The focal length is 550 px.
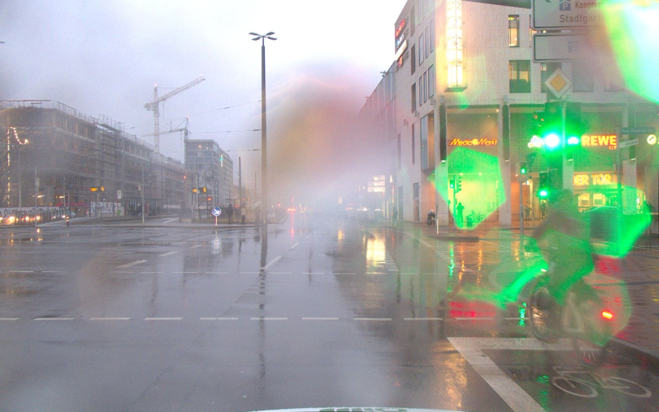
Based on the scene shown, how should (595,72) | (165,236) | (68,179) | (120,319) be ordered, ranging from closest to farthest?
(120,319) < (595,72) < (165,236) < (68,179)

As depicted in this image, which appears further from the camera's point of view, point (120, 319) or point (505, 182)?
point (505, 182)

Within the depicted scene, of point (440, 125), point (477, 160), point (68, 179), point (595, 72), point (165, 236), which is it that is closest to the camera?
point (595, 72)

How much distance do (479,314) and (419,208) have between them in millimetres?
43926

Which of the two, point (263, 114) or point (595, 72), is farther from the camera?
point (263, 114)

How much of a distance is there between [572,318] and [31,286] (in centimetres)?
905

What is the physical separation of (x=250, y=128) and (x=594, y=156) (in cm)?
3076

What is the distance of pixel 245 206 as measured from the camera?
151 ft

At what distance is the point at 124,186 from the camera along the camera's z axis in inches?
3124

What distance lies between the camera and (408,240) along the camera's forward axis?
185ft

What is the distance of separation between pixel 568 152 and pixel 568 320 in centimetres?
4310

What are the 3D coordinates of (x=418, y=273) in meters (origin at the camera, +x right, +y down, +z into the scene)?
(8.39, 6.74, 55.51)

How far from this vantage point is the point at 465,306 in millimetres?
8602

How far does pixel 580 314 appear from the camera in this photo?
17.8 ft

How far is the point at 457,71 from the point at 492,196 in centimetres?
4295

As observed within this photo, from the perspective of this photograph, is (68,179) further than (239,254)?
Yes

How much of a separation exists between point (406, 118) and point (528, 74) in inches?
1854

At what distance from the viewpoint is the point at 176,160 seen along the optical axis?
37.9m

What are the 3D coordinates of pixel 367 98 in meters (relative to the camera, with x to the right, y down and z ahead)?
(3.22, -9.94, 55.65)

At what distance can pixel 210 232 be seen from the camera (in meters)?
38.5

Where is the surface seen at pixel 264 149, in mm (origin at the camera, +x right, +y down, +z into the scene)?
(-5755, -4091, 45019)

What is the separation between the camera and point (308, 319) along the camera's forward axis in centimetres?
747

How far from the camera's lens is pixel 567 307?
5.42 metres
